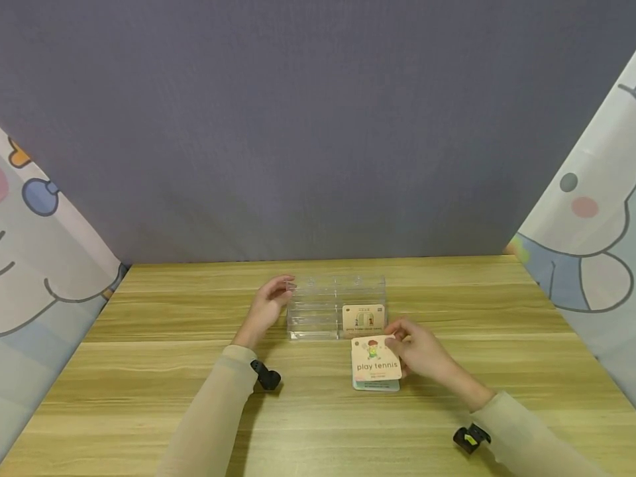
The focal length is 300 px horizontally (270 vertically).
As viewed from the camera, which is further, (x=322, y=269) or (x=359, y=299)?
(x=322, y=269)

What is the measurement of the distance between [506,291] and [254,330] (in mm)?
561

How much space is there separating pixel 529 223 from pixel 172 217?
793mm

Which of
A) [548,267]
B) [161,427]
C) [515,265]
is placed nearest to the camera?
[161,427]

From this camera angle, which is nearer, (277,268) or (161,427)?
(161,427)

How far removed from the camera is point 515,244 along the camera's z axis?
2.408 ft

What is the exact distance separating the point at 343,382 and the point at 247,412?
172 millimetres

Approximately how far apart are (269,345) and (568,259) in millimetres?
629

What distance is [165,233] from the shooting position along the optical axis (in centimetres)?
68.4

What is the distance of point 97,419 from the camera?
0.49m

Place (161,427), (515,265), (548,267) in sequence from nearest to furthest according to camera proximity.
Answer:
1. (161,427)
2. (548,267)
3. (515,265)

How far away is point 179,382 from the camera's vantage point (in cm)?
54.4

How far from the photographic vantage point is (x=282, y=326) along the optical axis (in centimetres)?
61.6

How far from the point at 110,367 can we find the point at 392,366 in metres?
0.52

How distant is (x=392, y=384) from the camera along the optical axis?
52.5 centimetres

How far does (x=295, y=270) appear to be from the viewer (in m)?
0.74

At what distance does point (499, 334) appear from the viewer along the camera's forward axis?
58.0 centimetres

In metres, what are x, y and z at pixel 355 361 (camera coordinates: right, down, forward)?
(0.067, 0.244, 0.535)

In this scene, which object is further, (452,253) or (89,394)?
(452,253)

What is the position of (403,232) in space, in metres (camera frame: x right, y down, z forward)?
(0.198, -0.016, 0.697)

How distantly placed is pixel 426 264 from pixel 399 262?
6.6cm

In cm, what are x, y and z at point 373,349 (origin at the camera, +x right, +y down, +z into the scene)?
(9.8, 21.8, 53.0)

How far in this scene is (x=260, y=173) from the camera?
1.823 ft
